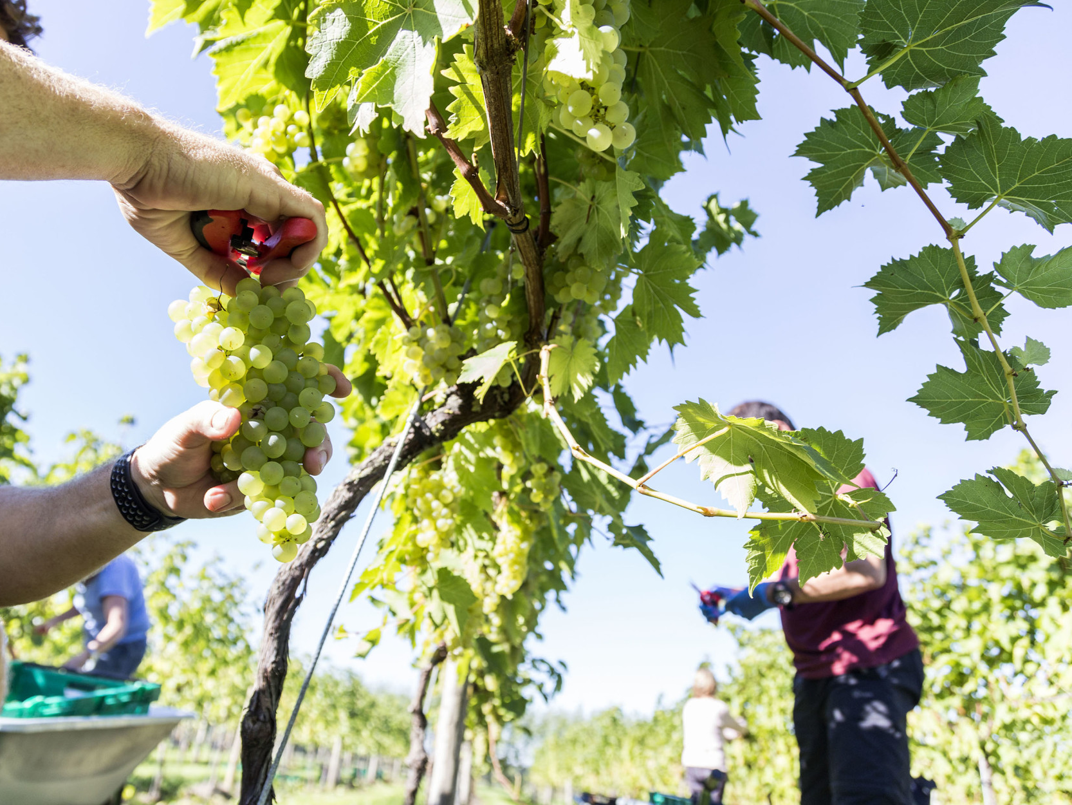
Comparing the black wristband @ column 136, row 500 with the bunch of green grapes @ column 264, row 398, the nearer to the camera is the bunch of green grapes.
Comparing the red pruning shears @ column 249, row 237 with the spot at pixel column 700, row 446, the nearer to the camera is the spot at pixel column 700, row 446.
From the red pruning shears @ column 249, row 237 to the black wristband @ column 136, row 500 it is 9 inches.
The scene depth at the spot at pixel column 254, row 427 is 21 inches.
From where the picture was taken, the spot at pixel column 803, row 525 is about 20 inches away.
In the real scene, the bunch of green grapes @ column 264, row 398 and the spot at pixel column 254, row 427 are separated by 1 inch, point to point.
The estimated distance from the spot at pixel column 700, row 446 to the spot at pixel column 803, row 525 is 3 inches.
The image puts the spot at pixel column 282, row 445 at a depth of 21 inches.
